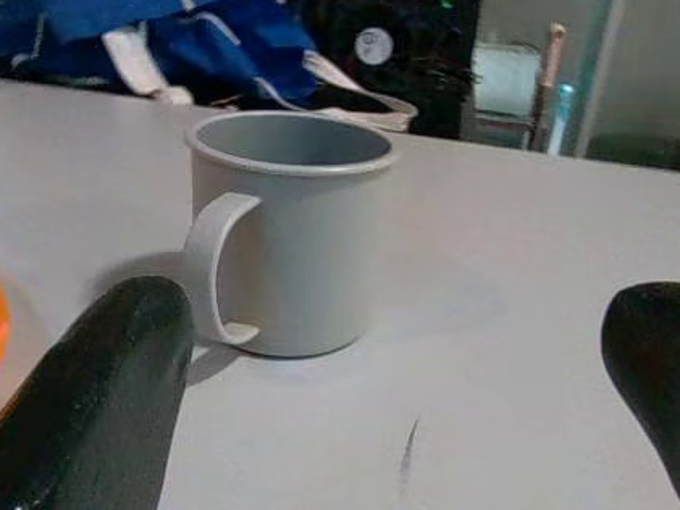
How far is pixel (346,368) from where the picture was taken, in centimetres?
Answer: About 26.6 cm
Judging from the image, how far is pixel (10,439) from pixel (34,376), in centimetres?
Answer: About 1.0 cm
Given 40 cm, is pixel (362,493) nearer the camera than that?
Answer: Yep
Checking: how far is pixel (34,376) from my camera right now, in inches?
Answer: About 2.8 in
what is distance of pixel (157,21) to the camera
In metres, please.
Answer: About 0.742 m
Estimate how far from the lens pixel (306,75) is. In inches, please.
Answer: About 30.8 in
